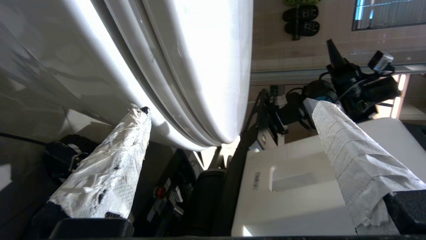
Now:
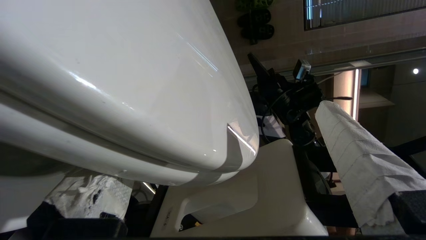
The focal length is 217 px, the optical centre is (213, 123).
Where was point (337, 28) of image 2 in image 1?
[387, 31]
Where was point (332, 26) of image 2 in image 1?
[382, 29]
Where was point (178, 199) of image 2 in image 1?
[265, 166]
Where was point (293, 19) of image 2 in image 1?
[341, 18]
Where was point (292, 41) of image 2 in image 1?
[337, 41]
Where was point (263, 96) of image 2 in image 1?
[335, 84]
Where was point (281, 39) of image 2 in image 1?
[326, 37]
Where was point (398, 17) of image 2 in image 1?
out of view
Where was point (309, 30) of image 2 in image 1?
[356, 30]
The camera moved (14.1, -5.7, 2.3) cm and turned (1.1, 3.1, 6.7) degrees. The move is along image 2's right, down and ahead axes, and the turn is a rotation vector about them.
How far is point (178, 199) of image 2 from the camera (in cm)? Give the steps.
Same point in image 1: (265, 166)
Lens distortion: small
Without the rotation = (265, 166) rotated by (-1.1, -3.1, -6.7) degrees = (258, 164)
Disparity in x = 258 - 178 = 80 px
Pixels from centre = 258 - 213 = 45 px
Depth = (focal length * move right - pixels from centre * move ahead) / disparity = (217 * 14.1 - 45 * 2.3) / 80 = (3059.7 - 103.5) / 80 = 2956.2 / 80 = 37.0 cm
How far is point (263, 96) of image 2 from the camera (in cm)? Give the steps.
Same point in image 1: (335, 84)
Lens distortion: small
Without the rotation = (335, 84) rotated by (-1.1, -3.1, -6.7) degrees = (315, 76)
Disparity in x = 315 - 263 = 52 px
Pixels from centre = 315 - 213 = 102 px
Depth = (focal length * move right - pixels from centre * move ahead) / disparity = (217 * 14.1 - 102 * 2.3) / 52 = (3059.7 - 234.6) / 52 = 2825.1 / 52 = 54.3 cm
